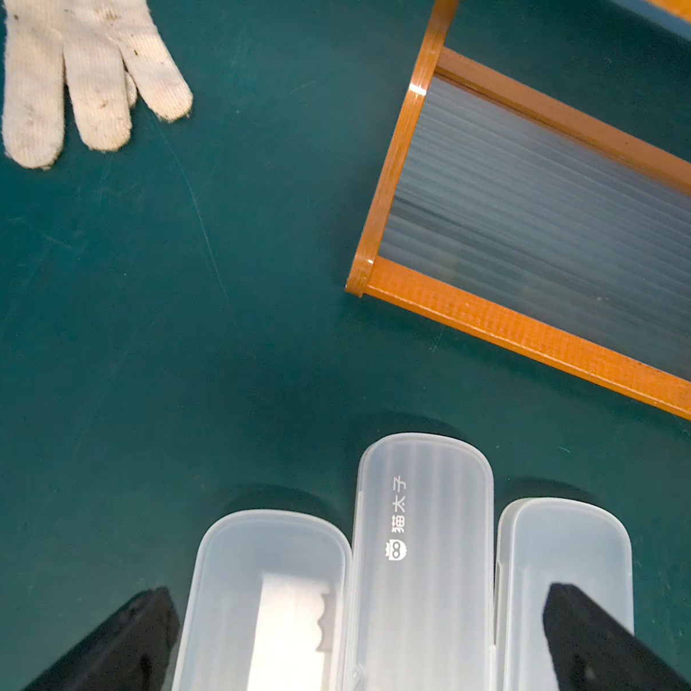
[INFO] gripper-frame in-plane TCP move to the white glove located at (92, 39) (centimetres; use signs: + is right and up): (-15.8, +15.0)
[INFO] gripper advance to level with the white glove (centimetres): 22.7
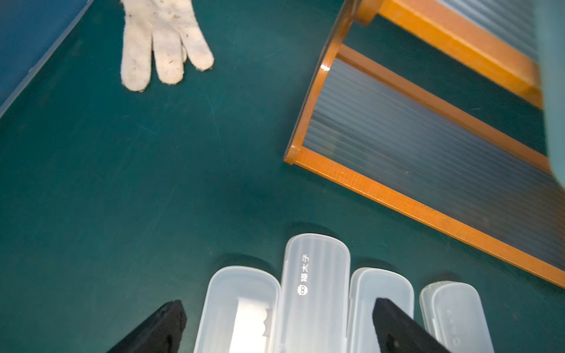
[INFO] gripper-frame in-plane TCP move to the white glove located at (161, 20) (centimetres; use signs: + is right and up): (-14.2, +15.3)
[INFO] gripper advance to level with the white glove (centimetres): 24.1
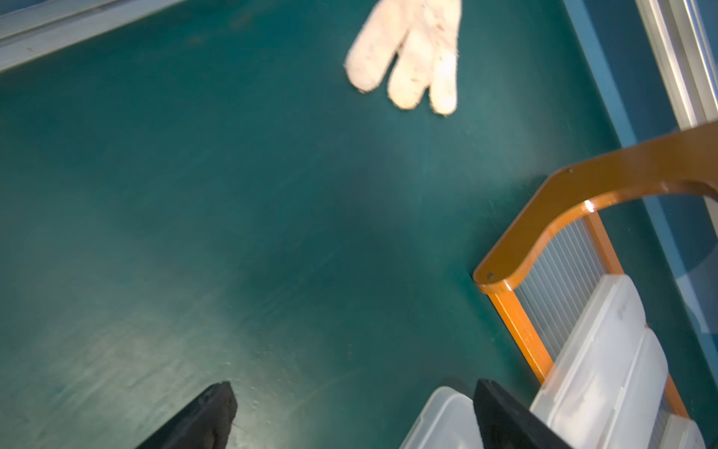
[INFO] gripper-frame in-plane TCP move to the white glove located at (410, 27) (centimetres; positive means right and up): (+4.6, +14.3)
[INFO] gripper advance to level with the white glove (centimetres): 19.8
